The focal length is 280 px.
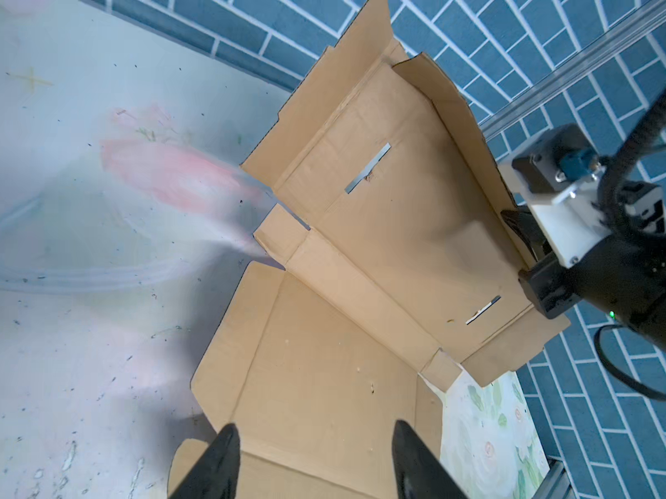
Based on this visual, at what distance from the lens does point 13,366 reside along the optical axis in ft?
0.562

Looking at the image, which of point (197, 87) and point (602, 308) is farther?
point (197, 87)

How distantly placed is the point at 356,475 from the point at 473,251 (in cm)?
26.4

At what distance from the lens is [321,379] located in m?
0.283

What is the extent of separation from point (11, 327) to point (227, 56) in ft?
1.378

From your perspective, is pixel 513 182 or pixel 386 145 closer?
pixel 513 182

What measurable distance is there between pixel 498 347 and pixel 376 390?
0.182 m

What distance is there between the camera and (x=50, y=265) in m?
0.204

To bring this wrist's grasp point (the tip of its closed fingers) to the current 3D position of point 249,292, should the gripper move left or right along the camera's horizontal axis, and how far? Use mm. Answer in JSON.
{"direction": "left", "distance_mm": 73}

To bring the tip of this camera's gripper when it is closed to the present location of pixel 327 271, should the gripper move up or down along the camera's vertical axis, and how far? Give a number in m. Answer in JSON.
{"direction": "up", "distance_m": 0.033}

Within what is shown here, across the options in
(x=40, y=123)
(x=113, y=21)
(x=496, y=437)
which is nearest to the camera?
(x=40, y=123)

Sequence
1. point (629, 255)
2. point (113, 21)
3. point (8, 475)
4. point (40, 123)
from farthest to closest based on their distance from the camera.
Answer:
point (113, 21)
point (40, 123)
point (629, 255)
point (8, 475)

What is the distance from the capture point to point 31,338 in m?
0.182

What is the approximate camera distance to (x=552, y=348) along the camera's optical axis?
2.147ft

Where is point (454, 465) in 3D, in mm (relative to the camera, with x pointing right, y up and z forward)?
(181, -303, 410)

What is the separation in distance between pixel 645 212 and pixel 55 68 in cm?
51.4

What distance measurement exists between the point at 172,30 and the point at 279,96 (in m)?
0.157

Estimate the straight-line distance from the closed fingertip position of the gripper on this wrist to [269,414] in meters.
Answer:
0.168

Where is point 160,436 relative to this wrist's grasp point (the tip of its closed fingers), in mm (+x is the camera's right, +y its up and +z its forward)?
(-133, -83, 117)

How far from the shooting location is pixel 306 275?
30.6 centimetres

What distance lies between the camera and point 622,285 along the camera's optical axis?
206mm

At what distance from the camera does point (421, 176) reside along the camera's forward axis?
305mm

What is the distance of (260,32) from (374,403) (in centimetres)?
49.7

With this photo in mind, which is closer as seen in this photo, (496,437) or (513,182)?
(513,182)

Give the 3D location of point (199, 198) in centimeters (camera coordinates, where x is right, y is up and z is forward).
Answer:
(-15.0, 5.1, 30.6)

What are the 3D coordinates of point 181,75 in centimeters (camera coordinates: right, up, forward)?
(-19.1, 20.1, 35.2)

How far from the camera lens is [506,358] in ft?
1.258
